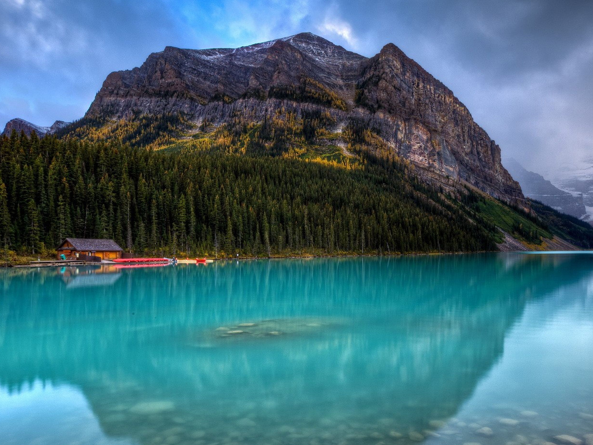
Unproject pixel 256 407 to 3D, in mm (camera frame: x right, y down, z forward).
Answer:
(-1051, 5033, 11321)

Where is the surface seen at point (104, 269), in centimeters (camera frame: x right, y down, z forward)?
(-2963, 754, 6775)

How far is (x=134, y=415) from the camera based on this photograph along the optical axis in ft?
36.0

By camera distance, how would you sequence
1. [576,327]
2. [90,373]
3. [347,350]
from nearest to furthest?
1. [90,373]
2. [347,350]
3. [576,327]

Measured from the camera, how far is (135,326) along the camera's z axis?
23.2 m

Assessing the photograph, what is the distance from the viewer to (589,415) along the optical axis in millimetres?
10356

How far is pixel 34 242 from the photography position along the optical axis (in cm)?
7812

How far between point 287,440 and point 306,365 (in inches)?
242

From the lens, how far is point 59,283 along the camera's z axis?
4515 centimetres

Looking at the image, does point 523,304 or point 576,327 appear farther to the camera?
point 523,304

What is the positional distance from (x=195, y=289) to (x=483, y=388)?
106 ft

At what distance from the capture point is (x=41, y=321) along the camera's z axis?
25229 mm

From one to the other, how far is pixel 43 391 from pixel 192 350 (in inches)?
221

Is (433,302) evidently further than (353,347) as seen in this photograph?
Yes

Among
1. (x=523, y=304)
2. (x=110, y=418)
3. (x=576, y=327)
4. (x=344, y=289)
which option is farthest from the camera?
(x=344, y=289)

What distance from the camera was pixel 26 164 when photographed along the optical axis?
8390 centimetres

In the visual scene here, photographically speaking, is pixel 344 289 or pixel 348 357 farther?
pixel 344 289

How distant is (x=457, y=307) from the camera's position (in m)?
29.4

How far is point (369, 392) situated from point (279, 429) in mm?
3716

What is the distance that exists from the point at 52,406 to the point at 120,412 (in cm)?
224

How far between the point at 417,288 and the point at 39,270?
175 ft

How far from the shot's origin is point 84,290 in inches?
1554

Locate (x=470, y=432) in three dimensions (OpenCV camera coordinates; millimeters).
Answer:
(4116, 4962, 9518)
